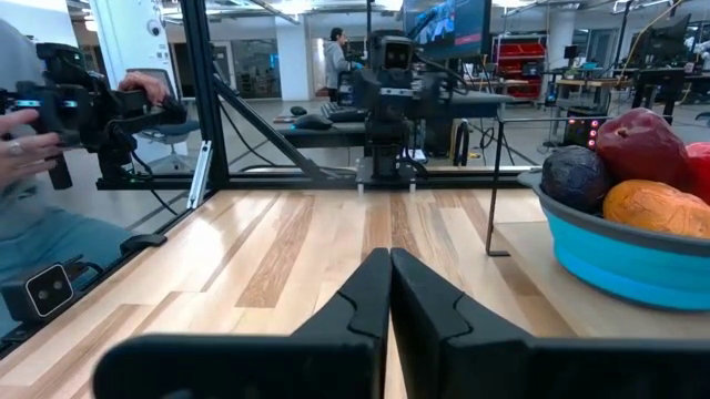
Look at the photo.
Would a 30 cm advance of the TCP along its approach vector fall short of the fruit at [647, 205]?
No.
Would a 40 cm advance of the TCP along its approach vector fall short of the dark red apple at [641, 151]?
No.
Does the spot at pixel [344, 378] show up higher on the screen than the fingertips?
No.
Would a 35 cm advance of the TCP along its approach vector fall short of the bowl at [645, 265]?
No.
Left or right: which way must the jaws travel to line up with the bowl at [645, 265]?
right
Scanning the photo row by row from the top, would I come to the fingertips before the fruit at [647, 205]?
No.
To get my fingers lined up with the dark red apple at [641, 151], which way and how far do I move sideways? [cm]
right by 23.1
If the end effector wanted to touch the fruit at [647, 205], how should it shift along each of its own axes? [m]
right by 0.214 / down by 0.044 / forward by 0.162
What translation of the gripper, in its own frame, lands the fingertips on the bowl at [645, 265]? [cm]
right by 21.3 / down by 8.7 / forward by 14.6
